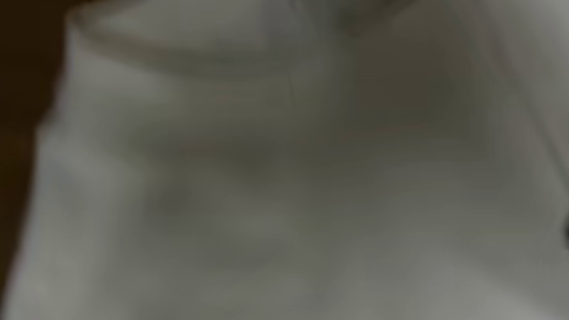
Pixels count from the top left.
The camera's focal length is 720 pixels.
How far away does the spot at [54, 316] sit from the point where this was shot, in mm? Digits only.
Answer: 214
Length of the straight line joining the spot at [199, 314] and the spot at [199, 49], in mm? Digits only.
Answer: 81
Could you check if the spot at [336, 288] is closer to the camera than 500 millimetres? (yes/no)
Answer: yes
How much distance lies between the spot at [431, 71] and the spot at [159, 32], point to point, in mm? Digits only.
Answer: 86
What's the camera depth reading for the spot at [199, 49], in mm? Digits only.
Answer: 235
